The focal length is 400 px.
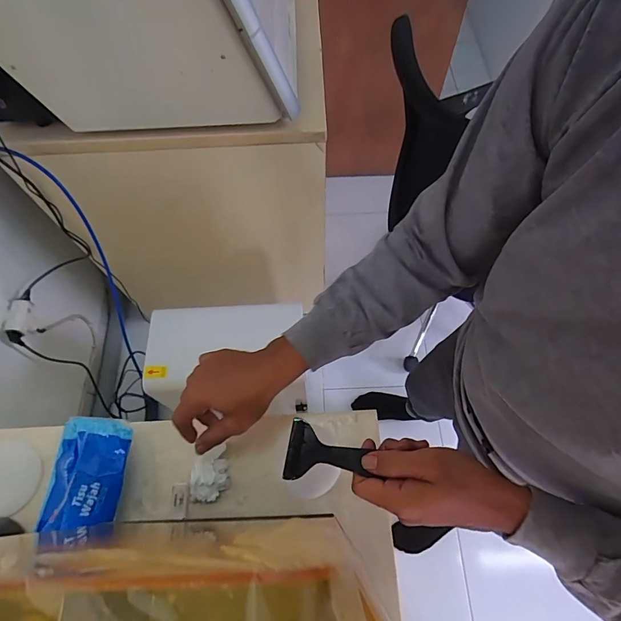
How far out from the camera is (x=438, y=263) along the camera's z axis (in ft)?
1.42

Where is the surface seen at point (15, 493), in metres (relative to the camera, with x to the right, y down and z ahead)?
(-0.381, 0.236, 0.514)

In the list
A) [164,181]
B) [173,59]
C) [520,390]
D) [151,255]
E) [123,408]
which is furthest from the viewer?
[123,408]

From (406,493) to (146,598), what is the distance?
305 mm

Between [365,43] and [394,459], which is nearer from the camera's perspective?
[394,459]

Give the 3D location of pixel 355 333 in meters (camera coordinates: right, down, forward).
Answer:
(0.051, 0.026, 0.453)

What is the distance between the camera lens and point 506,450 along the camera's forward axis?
0.41 meters

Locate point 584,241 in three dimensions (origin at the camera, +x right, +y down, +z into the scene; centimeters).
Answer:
(17.5, -4.4, 25.4)

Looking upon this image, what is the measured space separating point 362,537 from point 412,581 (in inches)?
34.23

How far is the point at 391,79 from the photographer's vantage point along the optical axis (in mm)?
1335

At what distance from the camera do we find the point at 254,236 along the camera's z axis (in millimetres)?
1164

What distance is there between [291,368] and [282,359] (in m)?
0.01

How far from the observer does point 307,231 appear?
1.21 m

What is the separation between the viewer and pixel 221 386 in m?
0.44

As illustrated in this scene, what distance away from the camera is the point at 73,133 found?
775mm

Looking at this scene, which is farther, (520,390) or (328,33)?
(328,33)

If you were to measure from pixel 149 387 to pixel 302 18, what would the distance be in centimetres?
92.2

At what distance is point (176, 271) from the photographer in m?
1.23

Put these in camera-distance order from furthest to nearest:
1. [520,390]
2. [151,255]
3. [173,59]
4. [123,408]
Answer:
[123,408] > [151,255] > [173,59] > [520,390]

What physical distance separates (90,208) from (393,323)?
834 millimetres

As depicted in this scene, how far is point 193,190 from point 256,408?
68.8cm

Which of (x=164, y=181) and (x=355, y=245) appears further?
(x=355, y=245)

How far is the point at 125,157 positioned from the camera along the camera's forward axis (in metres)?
0.82
